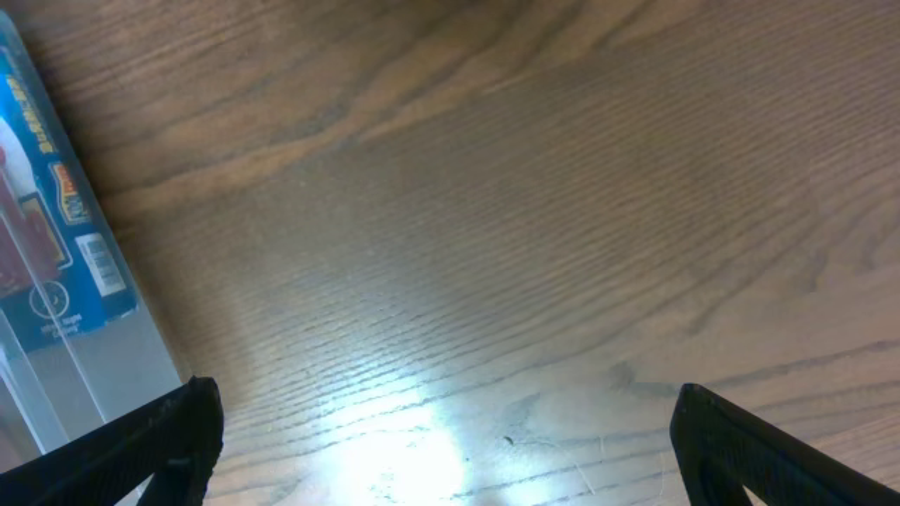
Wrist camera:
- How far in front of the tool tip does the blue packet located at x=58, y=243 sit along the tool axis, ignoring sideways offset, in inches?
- 5.6 inches.
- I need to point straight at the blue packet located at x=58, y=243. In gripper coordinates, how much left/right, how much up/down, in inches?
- Left: 8.0 inches; down: 0.9 inches.
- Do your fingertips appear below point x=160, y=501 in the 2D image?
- No.
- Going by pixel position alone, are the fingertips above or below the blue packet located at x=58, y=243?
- Below.
